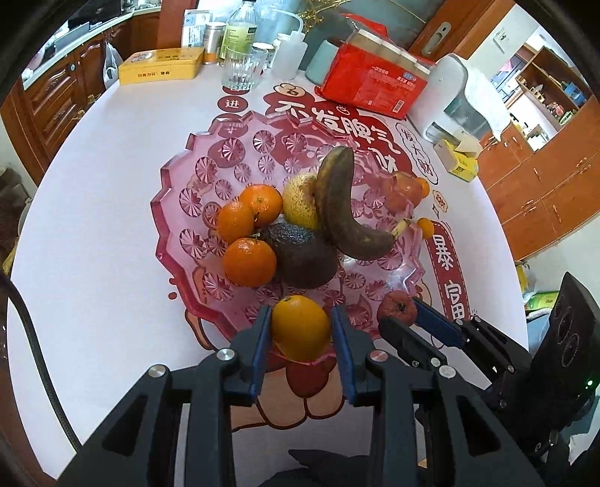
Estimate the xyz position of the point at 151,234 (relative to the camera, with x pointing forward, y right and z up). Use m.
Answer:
(0.211, -0.157, 0.021)

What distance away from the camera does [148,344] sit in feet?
0.56

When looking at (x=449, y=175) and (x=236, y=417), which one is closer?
(x=236, y=417)

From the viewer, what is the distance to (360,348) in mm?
84

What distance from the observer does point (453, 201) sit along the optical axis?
46.0 cm

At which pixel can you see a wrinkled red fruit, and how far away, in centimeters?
(396,308), 14.9 centimeters

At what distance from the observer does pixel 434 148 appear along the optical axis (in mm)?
546

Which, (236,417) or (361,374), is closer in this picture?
(361,374)

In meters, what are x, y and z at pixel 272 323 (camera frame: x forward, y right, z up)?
(0.111, -0.013, -0.034)

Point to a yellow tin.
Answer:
(161, 66)

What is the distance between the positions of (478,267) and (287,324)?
1.639 ft

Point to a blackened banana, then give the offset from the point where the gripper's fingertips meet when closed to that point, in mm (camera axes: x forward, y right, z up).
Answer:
(338,210), offset (57, 33, 71)

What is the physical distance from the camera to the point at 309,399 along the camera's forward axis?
0.20 metres

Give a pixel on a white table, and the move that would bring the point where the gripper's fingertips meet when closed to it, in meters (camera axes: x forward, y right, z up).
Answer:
(113,187), offset (0.080, -0.231, 0.118)

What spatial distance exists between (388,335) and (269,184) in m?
0.22

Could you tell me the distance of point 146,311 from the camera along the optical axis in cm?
18.2

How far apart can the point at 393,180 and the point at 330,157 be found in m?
0.14

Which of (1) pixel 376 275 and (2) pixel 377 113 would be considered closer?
(1) pixel 376 275

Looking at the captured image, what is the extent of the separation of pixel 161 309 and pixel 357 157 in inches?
11.32

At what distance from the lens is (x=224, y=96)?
1.109ft

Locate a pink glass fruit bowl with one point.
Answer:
(176, 210)

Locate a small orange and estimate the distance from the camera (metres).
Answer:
(300, 327), 0.105 metres

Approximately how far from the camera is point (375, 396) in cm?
6.5
